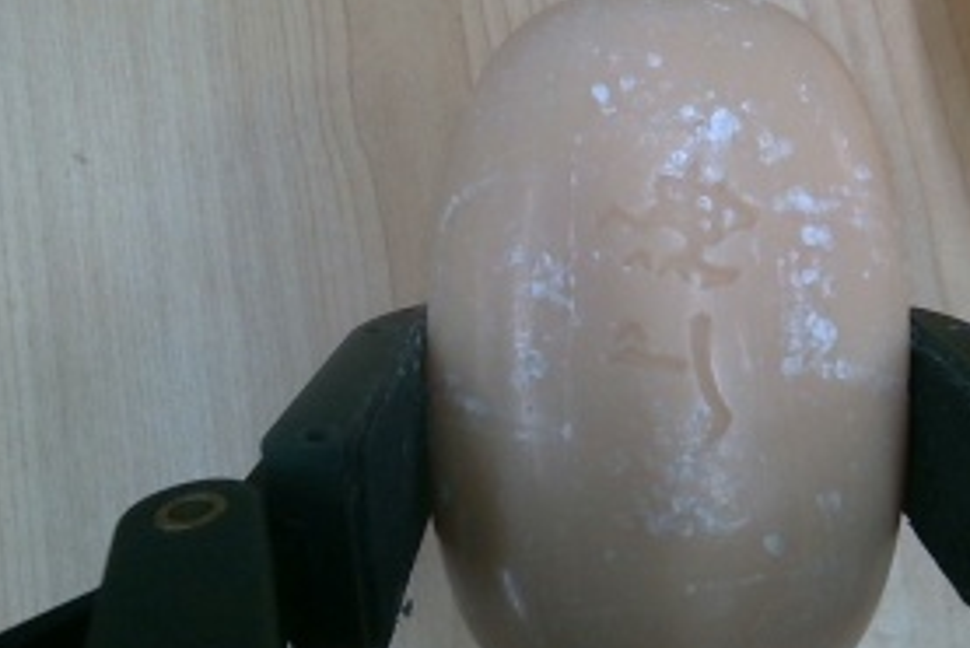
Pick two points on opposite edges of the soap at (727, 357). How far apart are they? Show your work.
True span ~ 5.2 cm
Edge pixels: (428, 357), (905, 357)
Span in pixels = 905 - 428 = 477 px
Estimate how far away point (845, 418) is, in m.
0.08
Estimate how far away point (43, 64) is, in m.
0.14
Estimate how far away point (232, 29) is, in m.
0.14
